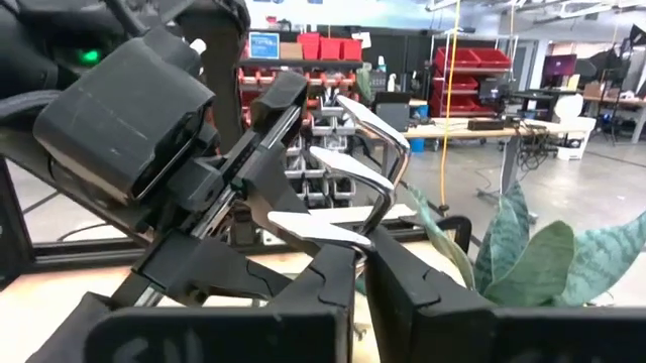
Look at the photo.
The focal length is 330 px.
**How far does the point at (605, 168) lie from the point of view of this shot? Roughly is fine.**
4.1 meters

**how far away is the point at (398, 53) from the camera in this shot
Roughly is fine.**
4.7 meters

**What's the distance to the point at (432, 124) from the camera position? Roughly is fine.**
2.5 meters

